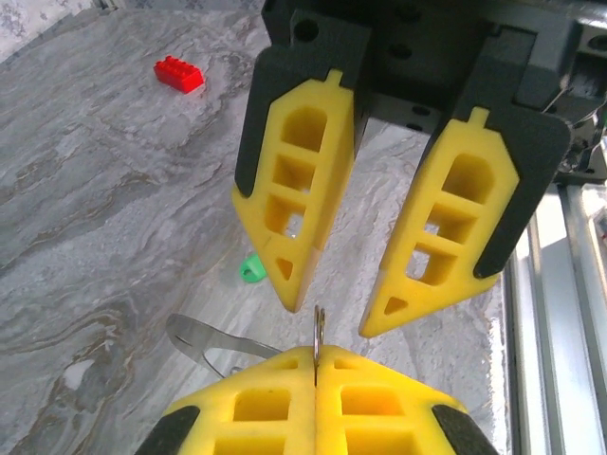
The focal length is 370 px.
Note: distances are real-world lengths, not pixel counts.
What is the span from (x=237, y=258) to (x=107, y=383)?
13.0 cm

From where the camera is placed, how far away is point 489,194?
0.287 ft

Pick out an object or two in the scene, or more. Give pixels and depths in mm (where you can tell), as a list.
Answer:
- keyring (320, 327)
- red block (178, 72): 471 mm

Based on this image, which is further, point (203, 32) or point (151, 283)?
point (203, 32)

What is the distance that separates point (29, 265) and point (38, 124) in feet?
0.77

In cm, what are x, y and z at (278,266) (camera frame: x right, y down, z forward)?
(-0.8, 1.1, 10.3)

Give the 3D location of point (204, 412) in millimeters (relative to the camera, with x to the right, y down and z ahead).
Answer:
(-18, 31, 62)

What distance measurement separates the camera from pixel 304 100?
0.302ft

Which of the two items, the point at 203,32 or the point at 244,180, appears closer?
the point at 244,180

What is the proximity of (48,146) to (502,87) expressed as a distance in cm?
50.3

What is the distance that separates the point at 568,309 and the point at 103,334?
345mm

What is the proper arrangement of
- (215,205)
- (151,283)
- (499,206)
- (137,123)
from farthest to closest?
1. (137,123)
2. (215,205)
3. (151,283)
4. (499,206)

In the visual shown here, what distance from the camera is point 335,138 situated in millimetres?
92

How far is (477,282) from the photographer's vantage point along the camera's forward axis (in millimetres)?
93

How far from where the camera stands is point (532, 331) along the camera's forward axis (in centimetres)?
25.7

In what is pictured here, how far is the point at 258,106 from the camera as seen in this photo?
9.5 cm

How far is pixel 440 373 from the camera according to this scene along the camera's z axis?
0.24 meters

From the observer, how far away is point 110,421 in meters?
0.24
